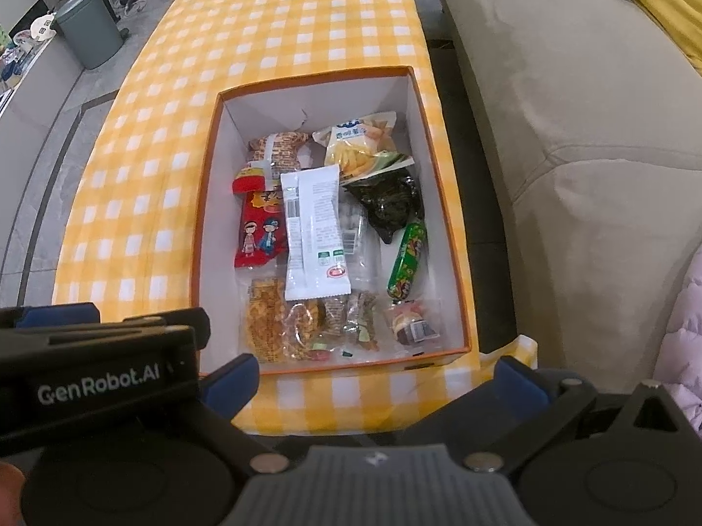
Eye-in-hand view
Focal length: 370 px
To get the orange-rimmed white box seen at (200, 236) centred in the shot as soon as possible, should the camera turn left or right? Answer: left
If the arm picks up the red packet seen at (259, 231) and sets it down on the green sausage seen at (407, 261), is its sideways motion in the image leftward? Answer: no
If this photo were mirrored horizontally, which would appear on the right, the red packet seen at (259, 231) or the green sausage seen at (407, 261)? Answer: the red packet
